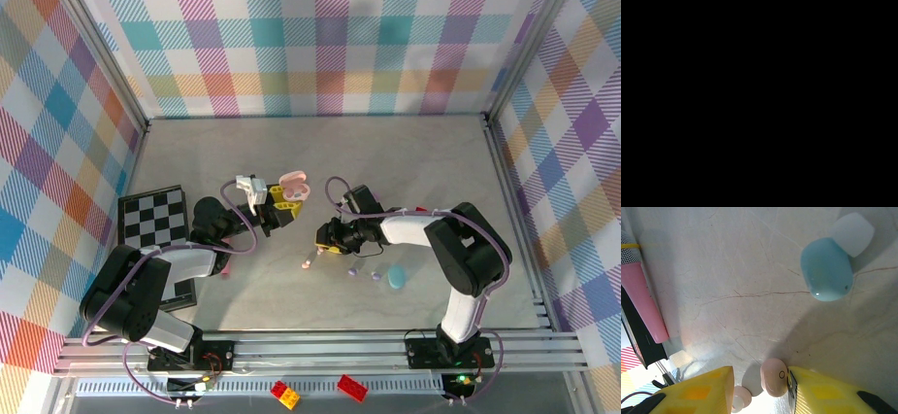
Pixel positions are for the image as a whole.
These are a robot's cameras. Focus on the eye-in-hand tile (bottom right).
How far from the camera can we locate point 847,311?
6.5 centimetres

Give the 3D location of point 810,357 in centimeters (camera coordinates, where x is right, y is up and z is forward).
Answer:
(2.7, -2.4, 8.5)

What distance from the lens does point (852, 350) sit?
68 millimetres

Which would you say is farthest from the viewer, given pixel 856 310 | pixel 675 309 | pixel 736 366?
pixel 675 309

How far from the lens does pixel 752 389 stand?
0.454 ft

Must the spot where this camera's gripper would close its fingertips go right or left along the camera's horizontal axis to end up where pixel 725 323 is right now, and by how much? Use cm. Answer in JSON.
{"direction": "left", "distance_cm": 2.7}

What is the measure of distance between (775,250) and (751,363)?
0.277 feet

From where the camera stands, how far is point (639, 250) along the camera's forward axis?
26.0 centimetres

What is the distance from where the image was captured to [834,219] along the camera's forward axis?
5.9 cm

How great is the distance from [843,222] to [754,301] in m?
0.063

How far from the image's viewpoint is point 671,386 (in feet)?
0.226

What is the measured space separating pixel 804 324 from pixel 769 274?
31 mm

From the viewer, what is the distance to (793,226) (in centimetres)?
7.0

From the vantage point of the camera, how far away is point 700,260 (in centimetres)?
13.5

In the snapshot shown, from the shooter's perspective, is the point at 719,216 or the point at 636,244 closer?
the point at 719,216

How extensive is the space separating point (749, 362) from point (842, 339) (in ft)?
0.252

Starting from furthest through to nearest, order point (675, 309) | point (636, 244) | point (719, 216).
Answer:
point (636, 244), point (675, 309), point (719, 216)

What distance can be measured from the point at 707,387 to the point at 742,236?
0.078m

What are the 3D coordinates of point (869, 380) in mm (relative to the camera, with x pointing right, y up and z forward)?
(45, -28, 67)

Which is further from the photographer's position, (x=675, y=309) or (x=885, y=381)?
(x=675, y=309)

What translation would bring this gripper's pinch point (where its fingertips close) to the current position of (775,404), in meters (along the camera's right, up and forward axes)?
(0.012, -0.031, 0.028)

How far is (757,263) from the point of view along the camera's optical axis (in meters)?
0.091

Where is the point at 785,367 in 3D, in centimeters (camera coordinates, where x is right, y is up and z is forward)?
(1.6, -3.3, 9.8)

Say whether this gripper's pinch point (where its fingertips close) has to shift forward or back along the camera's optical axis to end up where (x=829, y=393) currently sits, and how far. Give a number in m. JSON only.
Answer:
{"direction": "back", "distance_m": 0.024}

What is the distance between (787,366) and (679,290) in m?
0.148

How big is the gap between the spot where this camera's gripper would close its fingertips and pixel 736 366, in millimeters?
59

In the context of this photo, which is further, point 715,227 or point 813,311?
point 715,227
